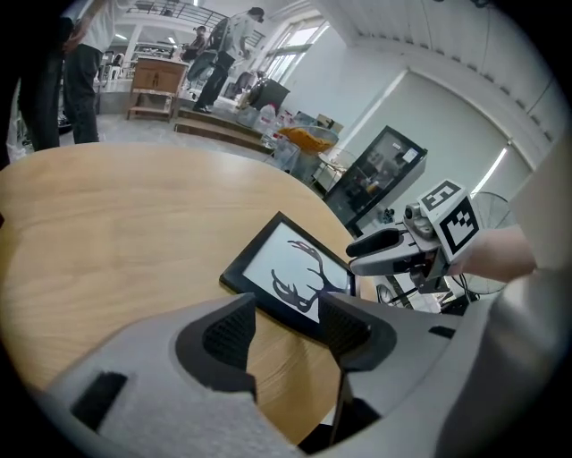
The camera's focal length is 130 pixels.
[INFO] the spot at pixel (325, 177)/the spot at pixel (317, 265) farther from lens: The spot at pixel (325, 177)
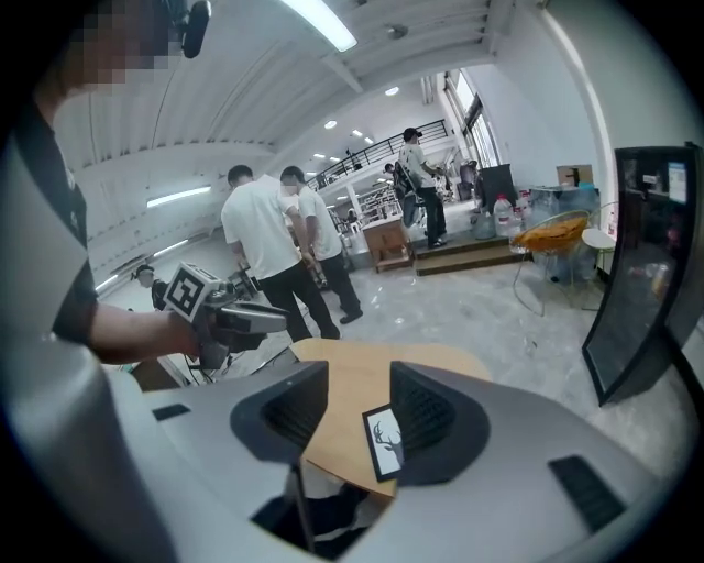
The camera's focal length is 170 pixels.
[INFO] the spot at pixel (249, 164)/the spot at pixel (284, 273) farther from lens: The spot at pixel (249, 164)
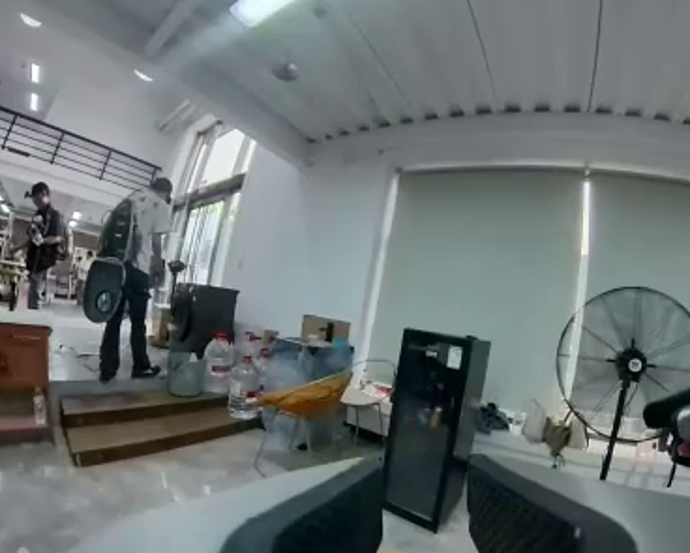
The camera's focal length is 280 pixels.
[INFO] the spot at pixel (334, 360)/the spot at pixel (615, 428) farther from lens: The spot at pixel (334, 360)
